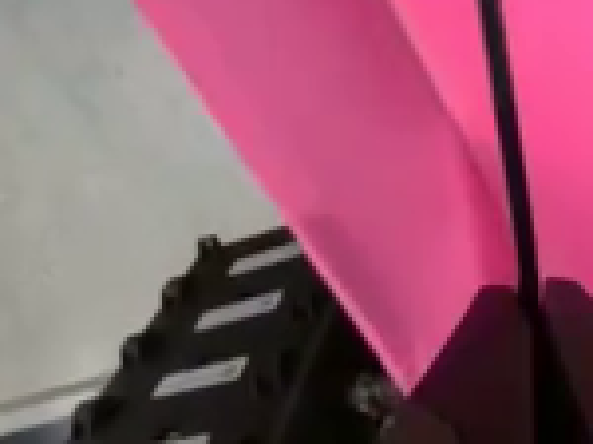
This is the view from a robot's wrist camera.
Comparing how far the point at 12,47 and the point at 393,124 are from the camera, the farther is the point at 12,47.
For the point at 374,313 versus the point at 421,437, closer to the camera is the point at 421,437.
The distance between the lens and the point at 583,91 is one hundred eighty-four millimetres.
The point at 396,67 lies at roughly one hundred eighty-two millimetres from the camera.
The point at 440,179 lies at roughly one hundred eighty-seven millimetres from the camera.
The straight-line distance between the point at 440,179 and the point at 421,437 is one hundred twenty-three millimetres.
